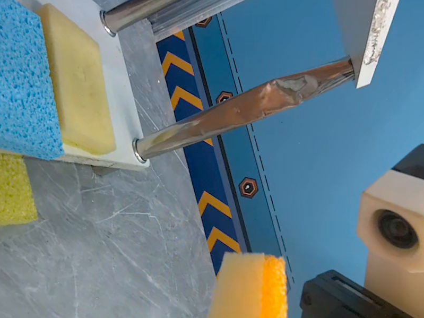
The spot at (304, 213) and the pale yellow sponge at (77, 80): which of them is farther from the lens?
the spot at (304, 213)

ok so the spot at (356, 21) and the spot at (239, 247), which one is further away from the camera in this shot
the spot at (239, 247)

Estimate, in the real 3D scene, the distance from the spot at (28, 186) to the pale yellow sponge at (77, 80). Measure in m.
0.103 metres

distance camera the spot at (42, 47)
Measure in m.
0.326 metres

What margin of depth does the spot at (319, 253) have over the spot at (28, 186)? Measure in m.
0.411 metres

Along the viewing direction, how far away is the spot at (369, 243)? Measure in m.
0.161 metres

